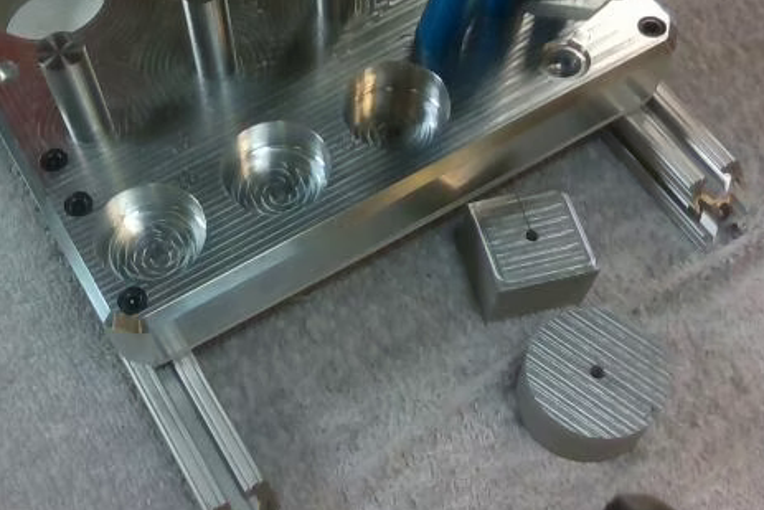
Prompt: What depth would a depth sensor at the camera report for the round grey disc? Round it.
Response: Close to 34 centimeters.

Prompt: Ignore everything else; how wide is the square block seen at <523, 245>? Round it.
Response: 5 centimeters

